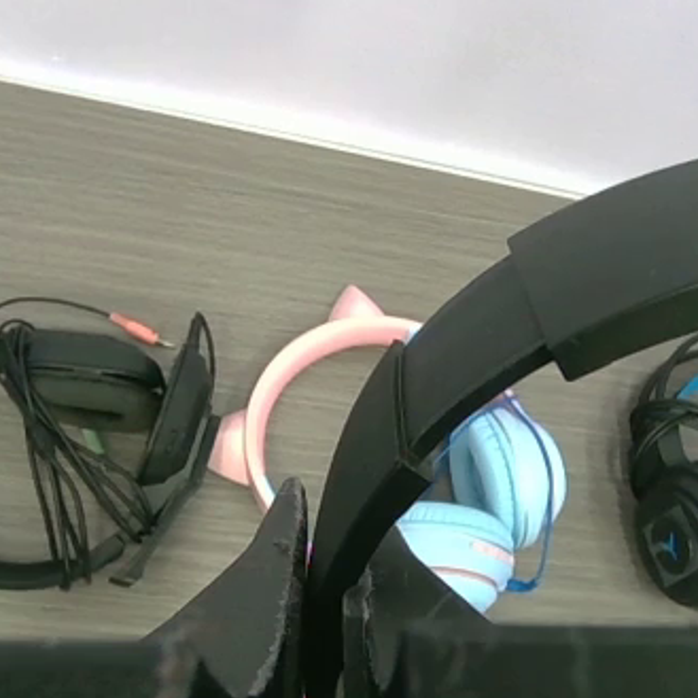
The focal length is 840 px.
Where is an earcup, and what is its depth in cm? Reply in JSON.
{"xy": [499, 472], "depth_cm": 49.9}
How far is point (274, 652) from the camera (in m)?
0.079
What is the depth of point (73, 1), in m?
0.549
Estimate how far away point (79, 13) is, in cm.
56.0
